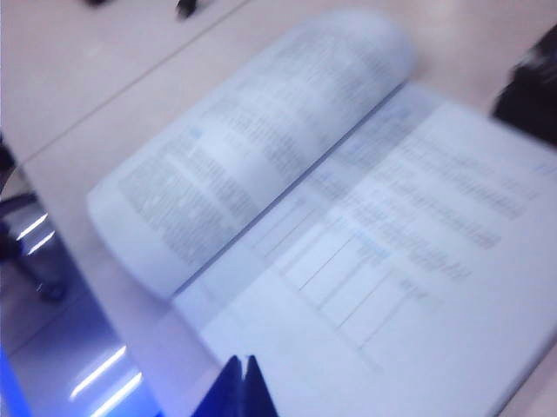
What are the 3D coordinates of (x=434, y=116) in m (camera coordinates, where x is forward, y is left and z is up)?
(0.313, -0.119, 0.071)

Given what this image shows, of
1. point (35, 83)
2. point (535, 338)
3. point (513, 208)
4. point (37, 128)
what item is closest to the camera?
point (535, 338)

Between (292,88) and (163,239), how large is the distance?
0.140 meters

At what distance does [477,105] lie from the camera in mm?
323

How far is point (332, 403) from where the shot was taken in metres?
0.228

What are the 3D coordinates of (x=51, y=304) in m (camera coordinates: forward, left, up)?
(1.308, 0.762, -0.321)

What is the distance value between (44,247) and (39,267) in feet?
0.257

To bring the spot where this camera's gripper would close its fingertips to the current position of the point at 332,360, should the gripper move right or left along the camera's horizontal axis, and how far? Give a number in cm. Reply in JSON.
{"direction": "right", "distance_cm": 3.9}

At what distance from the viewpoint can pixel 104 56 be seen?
0.492 m

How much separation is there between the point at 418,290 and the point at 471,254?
0.041 meters

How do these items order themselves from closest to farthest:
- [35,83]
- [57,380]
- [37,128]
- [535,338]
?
[535,338] → [37,128] → [35,83] → [57,380]

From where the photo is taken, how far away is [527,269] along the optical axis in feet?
0.783

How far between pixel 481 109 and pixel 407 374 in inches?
8.56

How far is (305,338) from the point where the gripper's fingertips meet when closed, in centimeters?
16.2

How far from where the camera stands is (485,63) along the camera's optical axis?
34.4 cm

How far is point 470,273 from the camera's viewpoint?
0.246 metres

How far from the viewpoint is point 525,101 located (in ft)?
0.926

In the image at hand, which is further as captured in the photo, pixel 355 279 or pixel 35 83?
pixel 35 83

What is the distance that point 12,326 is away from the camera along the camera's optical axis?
4.291ft

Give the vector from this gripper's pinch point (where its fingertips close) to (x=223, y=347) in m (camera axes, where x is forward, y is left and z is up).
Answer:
(0.162, 0.030, -0.055)

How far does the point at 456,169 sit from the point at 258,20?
294 millimetres

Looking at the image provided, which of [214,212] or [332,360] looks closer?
[332,360]

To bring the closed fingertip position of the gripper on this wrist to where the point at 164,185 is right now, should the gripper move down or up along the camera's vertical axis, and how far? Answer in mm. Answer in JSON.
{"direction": "up", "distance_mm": 52}

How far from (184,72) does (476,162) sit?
31.4cm

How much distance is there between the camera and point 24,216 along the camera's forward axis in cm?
150.0

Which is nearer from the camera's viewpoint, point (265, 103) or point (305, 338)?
point (305, 338)

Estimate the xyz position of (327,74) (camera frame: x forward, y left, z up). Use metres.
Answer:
(0.287, -0.032, 0.096)
